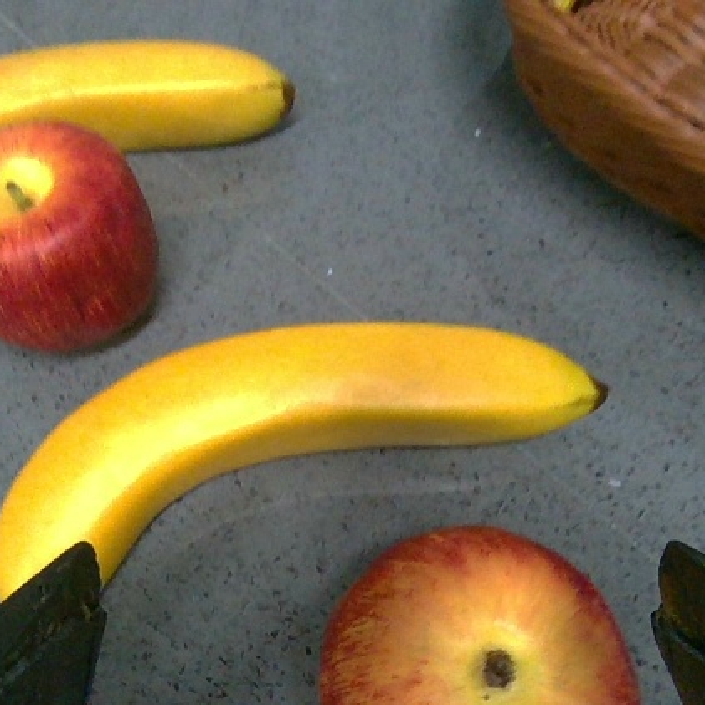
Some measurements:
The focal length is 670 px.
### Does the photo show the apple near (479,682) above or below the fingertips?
In the photo, the apple near (479,682) is below the fingertips.

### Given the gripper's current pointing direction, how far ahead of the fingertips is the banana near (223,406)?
88 millimeters forward.

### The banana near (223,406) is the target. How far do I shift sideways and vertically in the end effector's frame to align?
Move the gripper 32 millimeters left and 24 millimeters down.

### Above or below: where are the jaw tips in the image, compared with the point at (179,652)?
In the image, the jaw tips are above the point at (179,652).

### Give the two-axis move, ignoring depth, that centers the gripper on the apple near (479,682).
Go 25 millimeters right and 40 millimeters down.

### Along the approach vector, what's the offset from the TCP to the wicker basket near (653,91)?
156 millimeters from the fingertips.

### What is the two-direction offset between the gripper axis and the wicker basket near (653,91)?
Shift 103 millimeters right and 52 millimeters up.

